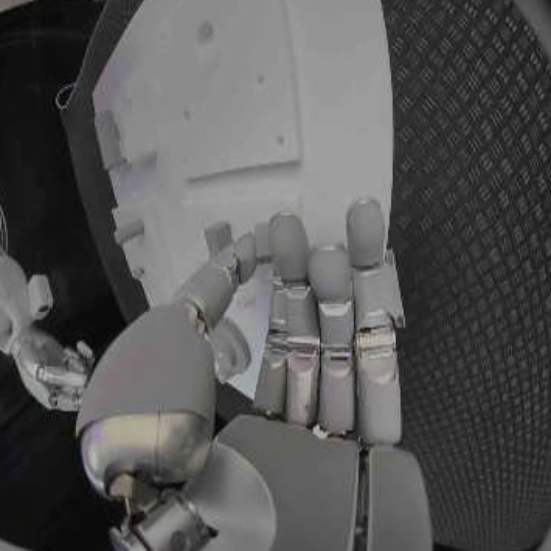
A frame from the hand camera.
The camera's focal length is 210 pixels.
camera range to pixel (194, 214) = 17cm.
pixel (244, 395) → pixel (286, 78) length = 29cm.
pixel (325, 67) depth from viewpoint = 9cm.
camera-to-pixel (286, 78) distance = 10cm.
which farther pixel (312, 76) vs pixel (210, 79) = Pixel (210, 79).
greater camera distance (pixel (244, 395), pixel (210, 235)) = Pixel (244, 395).
